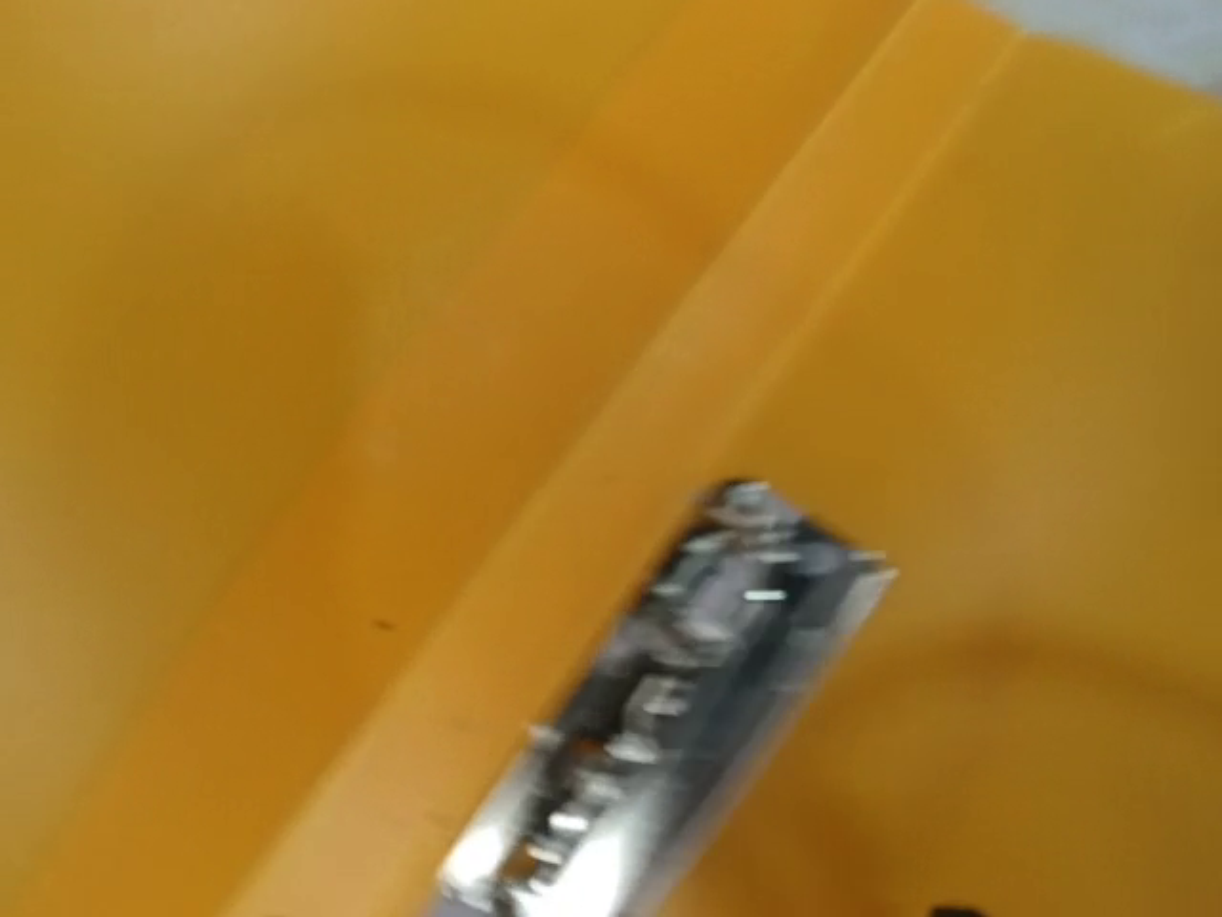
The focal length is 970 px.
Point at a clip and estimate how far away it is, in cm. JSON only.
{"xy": [669, 726], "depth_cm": 15.3}
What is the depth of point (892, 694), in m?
0.151
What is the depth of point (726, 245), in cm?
17.2
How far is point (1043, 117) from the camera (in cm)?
17.0
